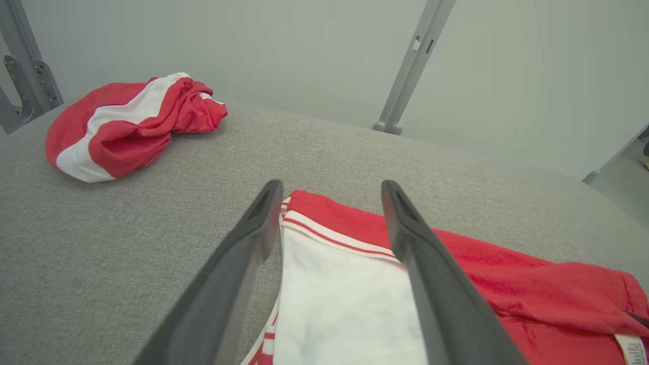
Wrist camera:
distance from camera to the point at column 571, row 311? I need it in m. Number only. 0.220
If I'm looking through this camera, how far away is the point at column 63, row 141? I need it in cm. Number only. 22.4
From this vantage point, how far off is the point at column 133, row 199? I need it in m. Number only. 0.225
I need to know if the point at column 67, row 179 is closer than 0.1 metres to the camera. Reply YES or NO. NO
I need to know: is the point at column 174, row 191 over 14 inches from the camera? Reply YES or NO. NO
